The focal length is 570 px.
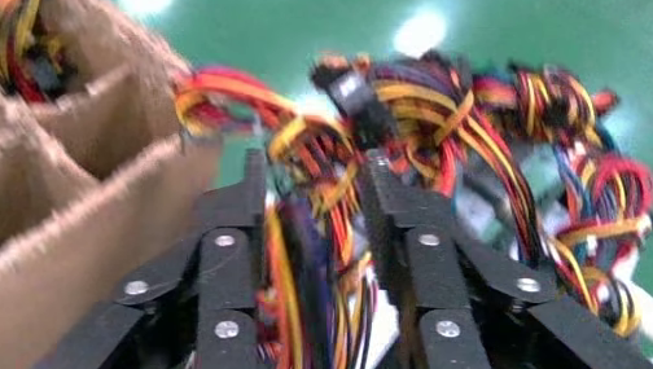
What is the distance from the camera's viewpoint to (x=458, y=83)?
13.06 inches

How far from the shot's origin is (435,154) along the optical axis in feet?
1.077

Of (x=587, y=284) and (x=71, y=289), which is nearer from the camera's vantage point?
(x=587, y=284)

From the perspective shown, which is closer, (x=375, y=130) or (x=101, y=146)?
(x=375, y=130)

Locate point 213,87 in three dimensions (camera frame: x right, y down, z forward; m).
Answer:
(-0.060, -0.051, 0.291)

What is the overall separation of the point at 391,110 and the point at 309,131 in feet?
0.163

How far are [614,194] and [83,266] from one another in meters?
0.299

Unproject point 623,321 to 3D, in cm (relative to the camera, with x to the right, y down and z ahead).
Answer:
(13.5, 6.2, 27.1)

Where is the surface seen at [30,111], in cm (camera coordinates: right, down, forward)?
(-19.5, -4.8, 35.4)

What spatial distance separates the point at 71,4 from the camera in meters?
0.406

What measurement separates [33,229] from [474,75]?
331mm

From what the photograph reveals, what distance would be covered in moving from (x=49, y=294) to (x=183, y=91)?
5.73 inches

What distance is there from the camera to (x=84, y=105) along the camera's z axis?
0.382 m

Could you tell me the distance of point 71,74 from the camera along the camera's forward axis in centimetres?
44.6

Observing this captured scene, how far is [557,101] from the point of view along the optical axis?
32.8 cm

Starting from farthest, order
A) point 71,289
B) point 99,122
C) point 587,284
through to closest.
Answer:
1. point 99,122
2. point 71,289
3. point 587,284

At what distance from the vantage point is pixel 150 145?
44.6 cm

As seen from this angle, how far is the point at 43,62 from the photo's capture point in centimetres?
42.2

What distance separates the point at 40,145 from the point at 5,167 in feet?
0.103

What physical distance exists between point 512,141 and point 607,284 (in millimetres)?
100

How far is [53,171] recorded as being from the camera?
34.9cm

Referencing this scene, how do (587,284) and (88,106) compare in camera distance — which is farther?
(88,106)

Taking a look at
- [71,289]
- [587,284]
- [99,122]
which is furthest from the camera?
[99,122]
